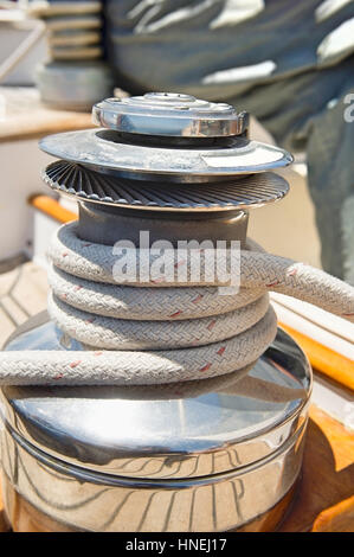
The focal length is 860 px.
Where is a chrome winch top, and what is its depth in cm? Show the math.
Pixel: (167, 157)
Endpoints: (42, 147), (290, 161)
Apparent size = √((290 - 42)² + (161 - 147)²) = 248 px
True size ≈ 12.1 cm
Distance = focal length × true size / apparent size = 860 × 12.1 / 248 = 42.0 cm
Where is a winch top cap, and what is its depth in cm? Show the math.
Pixel: (169, 116)
Endpoints: (92, 111), (248, 121)
Apparent size = √((248 - 92)² + (121 - 111)²) = 156 px
True size ≈ 7.5 cm
Distance = focal length × true size / apparent size = 860 × 7.5 / 156 = 41.3 cm
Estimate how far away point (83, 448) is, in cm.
41.7
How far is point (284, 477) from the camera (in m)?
0.46
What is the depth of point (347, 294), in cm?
43.3
